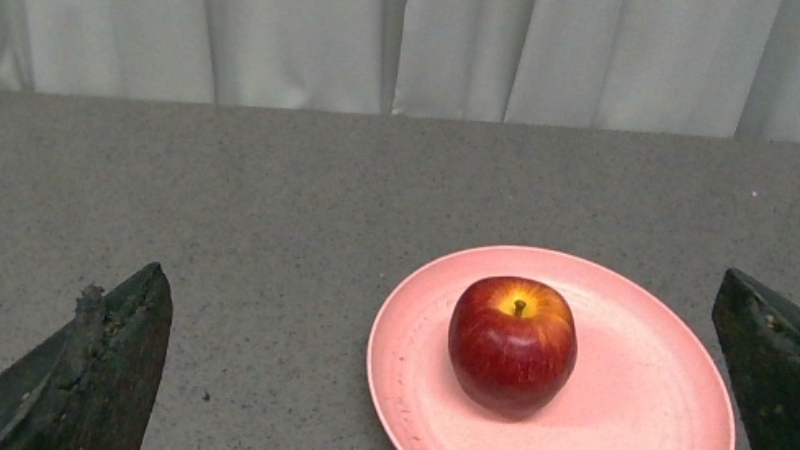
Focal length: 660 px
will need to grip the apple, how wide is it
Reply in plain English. The estimated width of the apple is 2.9 inches.
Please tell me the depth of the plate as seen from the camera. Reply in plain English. The plate is at a depth of 15.7 inches.
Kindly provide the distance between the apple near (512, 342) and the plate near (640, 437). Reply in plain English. A string stretched from the apple to the plate would measure 4.3 inches.
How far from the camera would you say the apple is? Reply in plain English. The range from the camera to the apple is 14.7 inches.
